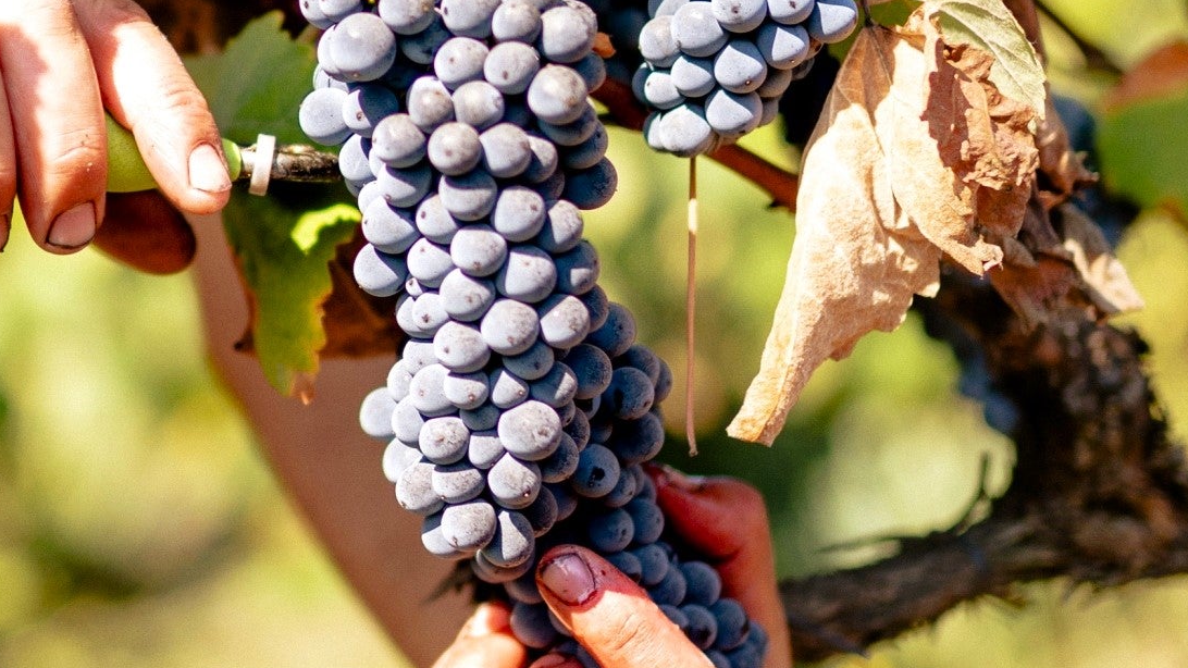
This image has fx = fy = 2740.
If I'm looking through this camera, how far away is the grape bunch at <489, 159>?
A: 0.352 meters B: 0.095 meters C: 0.678 meters D: 0.183 meters
=> C
How far does the camera sit from the vine leaf at <892, 202>?
A: 1.175 meters B: 0.721 meters
=> B
wondering how long the vine leaf at <892, 202> is
A: 0.118 meters B: 0.203 meters
=> A
